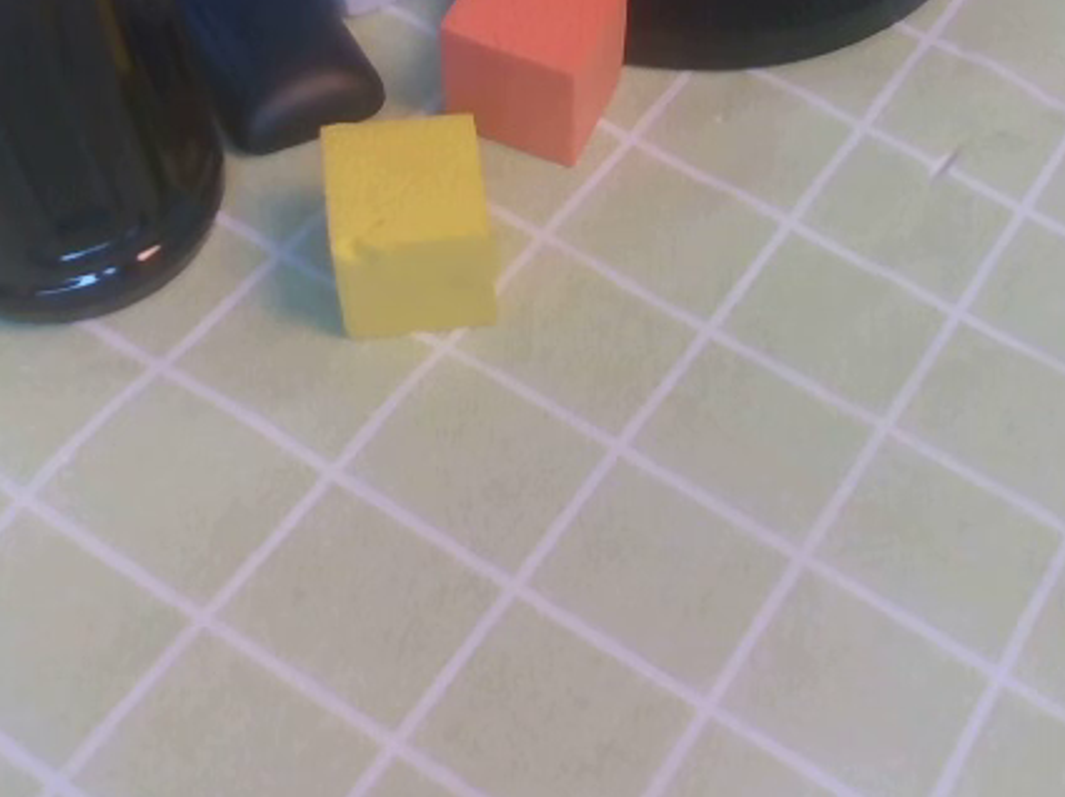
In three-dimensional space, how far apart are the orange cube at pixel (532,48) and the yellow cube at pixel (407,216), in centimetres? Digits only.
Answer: 6.0
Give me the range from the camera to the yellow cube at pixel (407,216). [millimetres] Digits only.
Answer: 338
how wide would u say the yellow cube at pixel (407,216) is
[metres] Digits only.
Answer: 0.035
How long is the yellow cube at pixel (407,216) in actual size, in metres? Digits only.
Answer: 0.050
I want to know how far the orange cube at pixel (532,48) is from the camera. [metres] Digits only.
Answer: 0.373
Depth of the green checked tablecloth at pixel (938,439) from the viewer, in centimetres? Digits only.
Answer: 36.0
